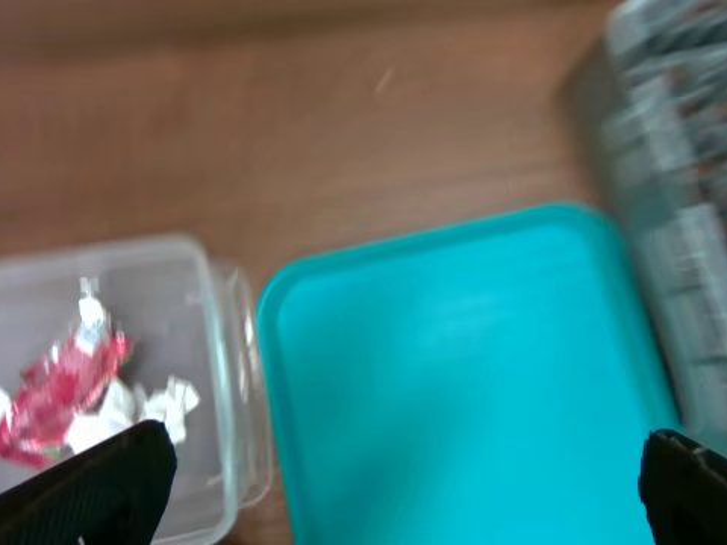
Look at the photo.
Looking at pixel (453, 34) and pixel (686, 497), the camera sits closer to pixel (686, 497).
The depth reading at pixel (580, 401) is 15.2 inches.
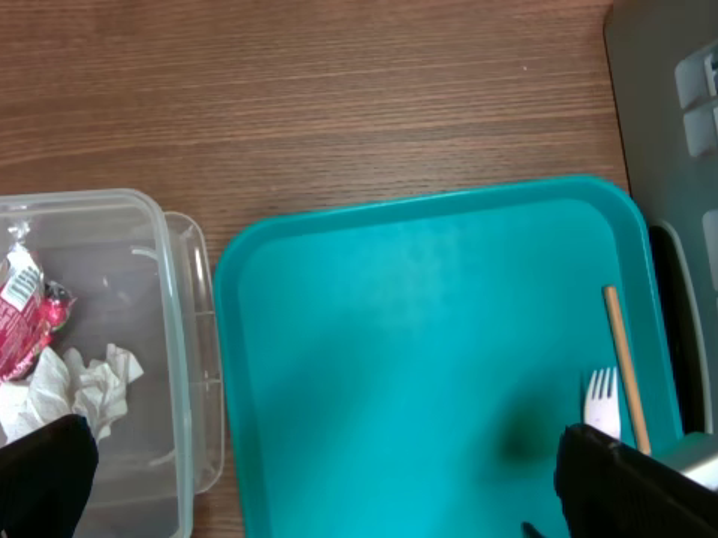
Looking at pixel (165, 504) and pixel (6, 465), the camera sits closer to pixel (6, 465).
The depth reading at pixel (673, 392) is 13.6 inches.
